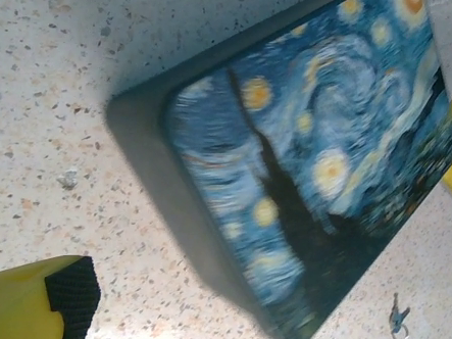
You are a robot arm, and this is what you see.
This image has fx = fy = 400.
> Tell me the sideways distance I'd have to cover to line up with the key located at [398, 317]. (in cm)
right by 10.0 cm
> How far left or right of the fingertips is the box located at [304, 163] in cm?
right by 0.6 cm
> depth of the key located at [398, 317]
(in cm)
35.8 cm
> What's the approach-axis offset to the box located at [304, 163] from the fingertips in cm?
7.9 cm
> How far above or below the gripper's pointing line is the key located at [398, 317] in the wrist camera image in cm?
down by 24.0 cm
